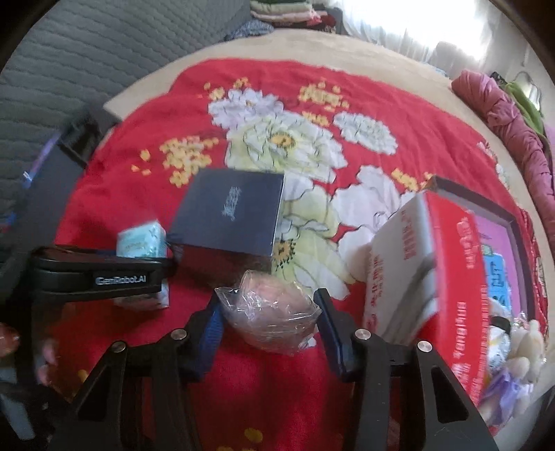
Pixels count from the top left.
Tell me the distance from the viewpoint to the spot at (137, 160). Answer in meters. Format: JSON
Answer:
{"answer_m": 0.245}
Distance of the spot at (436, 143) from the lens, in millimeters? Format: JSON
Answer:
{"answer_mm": 295}
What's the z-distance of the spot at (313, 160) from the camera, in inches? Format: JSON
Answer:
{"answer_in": 9.6}
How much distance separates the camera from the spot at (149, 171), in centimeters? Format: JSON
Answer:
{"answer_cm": 23.7}
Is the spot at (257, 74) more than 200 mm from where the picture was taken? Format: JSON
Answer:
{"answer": true}
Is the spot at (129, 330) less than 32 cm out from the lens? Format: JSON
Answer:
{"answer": true}
